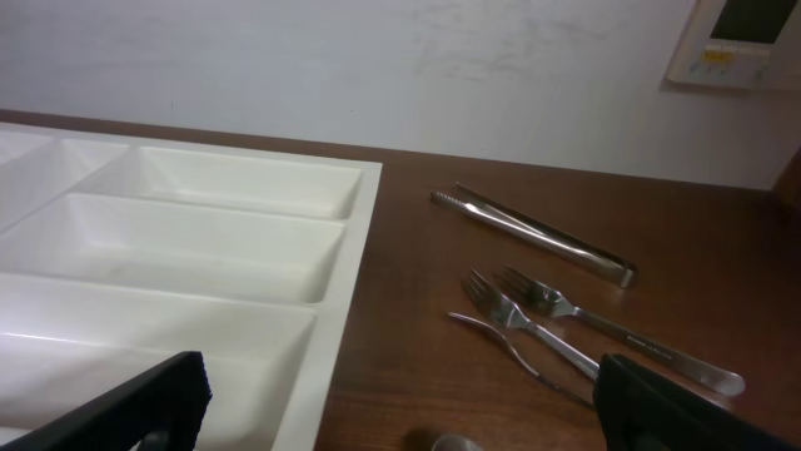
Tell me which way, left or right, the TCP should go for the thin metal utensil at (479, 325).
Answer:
Looks like right.
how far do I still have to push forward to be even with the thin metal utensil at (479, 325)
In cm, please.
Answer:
Approximately 18.9 cm.
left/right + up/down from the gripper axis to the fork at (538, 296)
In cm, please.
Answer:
The in-plane displacement from the gripper axis to the fork at (538, 296) amounts to 12.0 cm to the right and 12.9 cm down.
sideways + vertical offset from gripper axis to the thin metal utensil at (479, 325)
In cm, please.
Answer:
Go 6.5 cm to the right and 13.6 cm down.
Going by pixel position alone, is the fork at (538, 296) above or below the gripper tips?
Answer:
The fork at (538, 296) appears above the gripper tips in the image.
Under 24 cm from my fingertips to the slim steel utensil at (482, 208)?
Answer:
No
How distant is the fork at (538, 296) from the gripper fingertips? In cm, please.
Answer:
approx 28.1 cm
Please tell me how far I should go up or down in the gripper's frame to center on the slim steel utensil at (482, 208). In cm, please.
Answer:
The gripper's vertical error to the slim steel utensil at (482, 208), expressed in its own frame, is 10.7 cm down.
